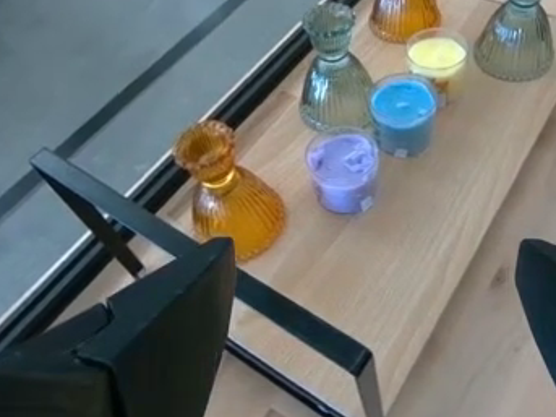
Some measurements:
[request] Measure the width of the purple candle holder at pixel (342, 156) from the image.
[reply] 4.7 cm.
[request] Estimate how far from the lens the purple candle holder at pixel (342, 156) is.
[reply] 37.5 cm.
